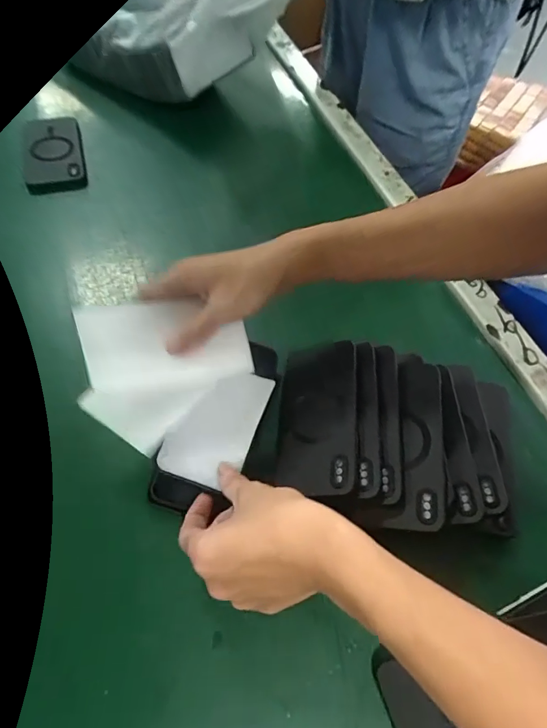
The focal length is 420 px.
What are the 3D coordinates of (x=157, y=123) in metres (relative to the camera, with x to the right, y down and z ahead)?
(-0.178, -0.371, 0.653)

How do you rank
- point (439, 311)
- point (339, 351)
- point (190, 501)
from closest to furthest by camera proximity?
1. point (190, 501)
2. point (339, 351)
3. point (439, 311)

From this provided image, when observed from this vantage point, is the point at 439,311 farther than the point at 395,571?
Yes

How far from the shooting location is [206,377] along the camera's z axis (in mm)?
351

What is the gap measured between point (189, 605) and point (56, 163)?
57.1 centimetres

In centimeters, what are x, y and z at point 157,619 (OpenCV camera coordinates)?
(-8.8, 19.5, 32.4)

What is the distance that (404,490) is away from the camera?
33.5 cm

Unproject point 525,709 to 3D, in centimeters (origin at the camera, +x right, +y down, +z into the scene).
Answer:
(9.5, 13.1, 16.1)

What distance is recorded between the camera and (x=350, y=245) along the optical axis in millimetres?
320

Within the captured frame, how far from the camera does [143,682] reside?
307 millimetres

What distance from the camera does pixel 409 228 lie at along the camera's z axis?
313mm

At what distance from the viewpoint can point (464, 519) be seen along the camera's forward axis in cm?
32.9

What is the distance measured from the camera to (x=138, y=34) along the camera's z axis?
2.026 feet

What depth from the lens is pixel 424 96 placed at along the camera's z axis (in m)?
0.666

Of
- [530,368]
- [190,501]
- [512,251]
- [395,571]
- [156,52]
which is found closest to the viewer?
[395,571]

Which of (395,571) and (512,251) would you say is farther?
(512,251)

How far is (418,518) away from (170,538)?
0.647 feet

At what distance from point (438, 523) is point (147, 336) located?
0.264 m

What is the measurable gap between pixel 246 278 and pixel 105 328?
115 millimetres

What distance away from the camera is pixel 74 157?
589 mm

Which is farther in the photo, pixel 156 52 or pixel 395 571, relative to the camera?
pixel 156 52

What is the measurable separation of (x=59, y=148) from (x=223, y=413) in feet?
1.593

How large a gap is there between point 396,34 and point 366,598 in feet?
2.325
